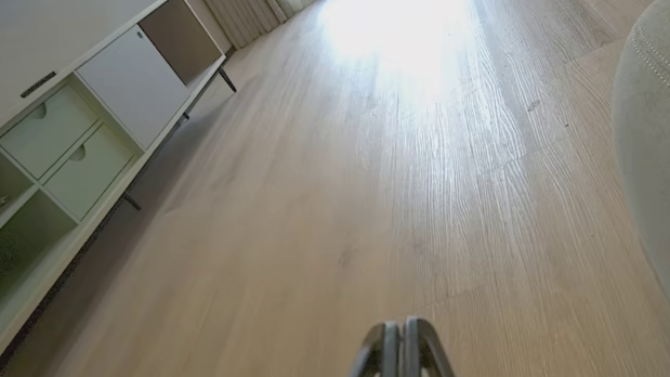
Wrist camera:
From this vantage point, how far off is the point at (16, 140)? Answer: 1.483 meters
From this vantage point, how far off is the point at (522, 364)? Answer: 0.607 meters
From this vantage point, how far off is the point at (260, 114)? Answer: 2.120 meters
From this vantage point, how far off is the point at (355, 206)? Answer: 1.145 meters
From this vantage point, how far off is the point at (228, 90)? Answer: 2.749 meters
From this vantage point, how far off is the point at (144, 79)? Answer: 1.998 meters
